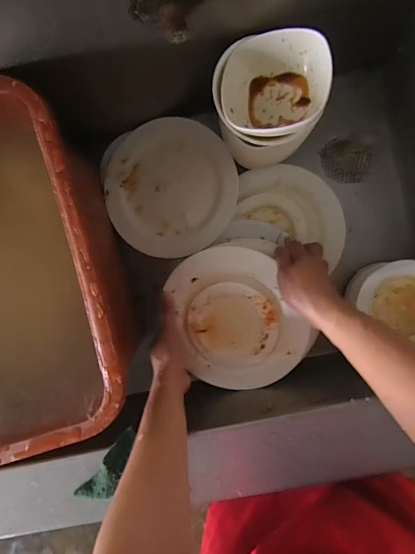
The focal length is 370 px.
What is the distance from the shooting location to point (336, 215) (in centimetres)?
66.7

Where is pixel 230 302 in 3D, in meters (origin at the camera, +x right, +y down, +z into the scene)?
(0.038, 0.041, 0.600)

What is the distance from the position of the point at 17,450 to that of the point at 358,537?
0.428 meters

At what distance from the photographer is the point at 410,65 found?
0.545m

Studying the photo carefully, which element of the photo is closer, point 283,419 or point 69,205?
point 69,205

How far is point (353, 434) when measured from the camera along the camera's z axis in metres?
0.499

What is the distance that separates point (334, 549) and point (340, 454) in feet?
0.359

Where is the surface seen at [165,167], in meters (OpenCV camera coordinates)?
(-0.076, -0.198, 0.674)

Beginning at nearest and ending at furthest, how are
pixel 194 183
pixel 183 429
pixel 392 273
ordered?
pixel 183 429 → pixel 392 273 → pixel 194 183

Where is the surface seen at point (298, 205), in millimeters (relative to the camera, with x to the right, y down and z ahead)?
(167, -132, 682)

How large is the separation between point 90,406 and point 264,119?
43.8cm

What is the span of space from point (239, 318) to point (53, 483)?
1.230 feet

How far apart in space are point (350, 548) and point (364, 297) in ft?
1.104

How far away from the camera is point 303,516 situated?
486 mm

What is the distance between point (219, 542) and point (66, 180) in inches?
22.41

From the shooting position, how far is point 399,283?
1.945 feet

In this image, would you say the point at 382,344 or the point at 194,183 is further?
the point at 194,183

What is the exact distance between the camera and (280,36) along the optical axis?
0.474 meters

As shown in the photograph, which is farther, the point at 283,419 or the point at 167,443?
the point at 283,419

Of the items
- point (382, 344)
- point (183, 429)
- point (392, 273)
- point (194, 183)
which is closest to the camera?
point (382, 344)

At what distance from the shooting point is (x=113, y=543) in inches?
14.08

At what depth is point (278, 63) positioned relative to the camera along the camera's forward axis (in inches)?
19.57

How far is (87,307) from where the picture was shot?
1.454ft
